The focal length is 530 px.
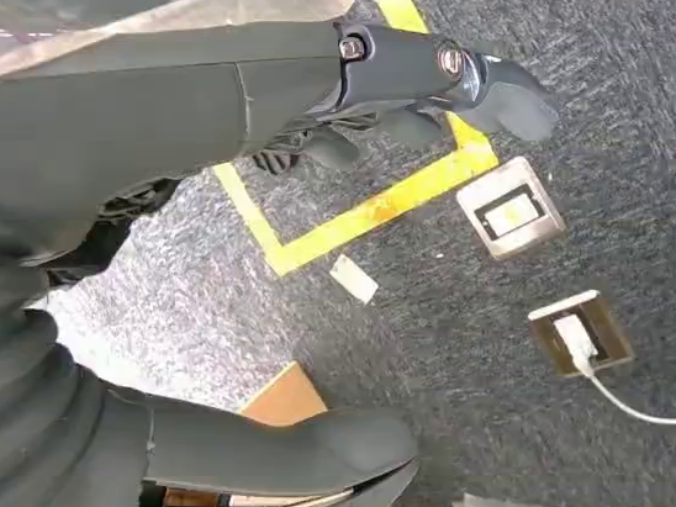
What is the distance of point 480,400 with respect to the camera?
0.856 metres

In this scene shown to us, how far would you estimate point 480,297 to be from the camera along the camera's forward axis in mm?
779

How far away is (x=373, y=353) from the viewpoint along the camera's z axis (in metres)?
0.952

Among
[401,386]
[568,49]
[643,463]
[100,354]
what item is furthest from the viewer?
[100,354]

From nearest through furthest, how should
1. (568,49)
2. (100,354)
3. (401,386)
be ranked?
1. (568,49)
2. (401,386)
3. (100,354)

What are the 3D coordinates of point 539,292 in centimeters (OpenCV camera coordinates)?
(28.7, 5.6, 72.1)

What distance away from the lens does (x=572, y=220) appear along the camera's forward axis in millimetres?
653

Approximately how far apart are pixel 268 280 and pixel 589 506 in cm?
68.9

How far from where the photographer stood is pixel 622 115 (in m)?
0.575

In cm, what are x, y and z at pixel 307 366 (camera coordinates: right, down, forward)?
(-5.6, 22.8, 107.5)

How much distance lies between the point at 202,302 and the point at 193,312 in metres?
0.054

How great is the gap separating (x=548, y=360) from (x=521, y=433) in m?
0.160

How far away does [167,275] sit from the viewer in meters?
1.209

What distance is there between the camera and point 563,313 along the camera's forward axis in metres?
0.711

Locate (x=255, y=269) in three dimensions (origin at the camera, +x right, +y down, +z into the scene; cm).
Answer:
(-15.1, 3.1, 103.9)

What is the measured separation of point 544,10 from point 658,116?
0.178m

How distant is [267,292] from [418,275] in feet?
1.131

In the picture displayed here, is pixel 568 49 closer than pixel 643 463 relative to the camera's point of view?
Yes

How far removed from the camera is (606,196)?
61.8 cm

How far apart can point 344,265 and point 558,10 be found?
1.657 ft

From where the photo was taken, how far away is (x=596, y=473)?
0.782 metres

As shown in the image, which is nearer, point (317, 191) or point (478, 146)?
point (478, 146)

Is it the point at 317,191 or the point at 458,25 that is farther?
the point at 317,191
